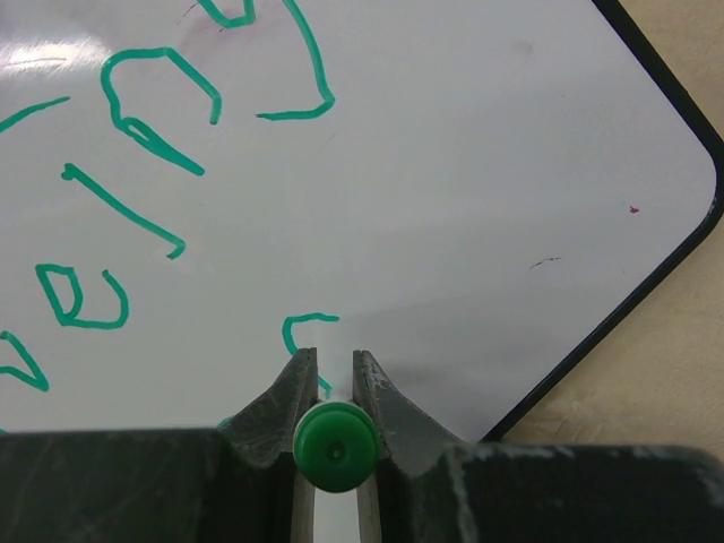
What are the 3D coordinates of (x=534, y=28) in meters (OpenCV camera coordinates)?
(0.047, -0.066, 0.134)

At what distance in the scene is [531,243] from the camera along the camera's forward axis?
153 mm

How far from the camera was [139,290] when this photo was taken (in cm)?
14.7

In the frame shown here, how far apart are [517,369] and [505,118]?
81 mm

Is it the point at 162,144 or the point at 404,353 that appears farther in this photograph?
the point at 404,353

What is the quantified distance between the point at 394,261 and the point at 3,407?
136mm

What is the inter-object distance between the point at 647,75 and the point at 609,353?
0.338ft

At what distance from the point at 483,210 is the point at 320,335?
6.3 centimetres

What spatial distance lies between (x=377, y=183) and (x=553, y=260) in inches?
2.40

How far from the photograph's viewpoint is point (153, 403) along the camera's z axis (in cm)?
15.8

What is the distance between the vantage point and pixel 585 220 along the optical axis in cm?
15.2

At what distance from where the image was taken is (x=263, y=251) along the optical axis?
146 millimetres

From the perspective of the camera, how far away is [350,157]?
5.53 inches

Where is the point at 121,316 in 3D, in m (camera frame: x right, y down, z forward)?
(-0.075, 0.014, 0.149)

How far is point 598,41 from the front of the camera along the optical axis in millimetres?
137

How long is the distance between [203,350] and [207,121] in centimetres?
7.0

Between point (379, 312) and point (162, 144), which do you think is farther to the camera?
point (379, 312)

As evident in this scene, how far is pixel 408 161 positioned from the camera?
142mm

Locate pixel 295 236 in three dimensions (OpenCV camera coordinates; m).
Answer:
(-0.020, -0.010, 0.146)

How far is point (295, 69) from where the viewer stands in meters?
0.132
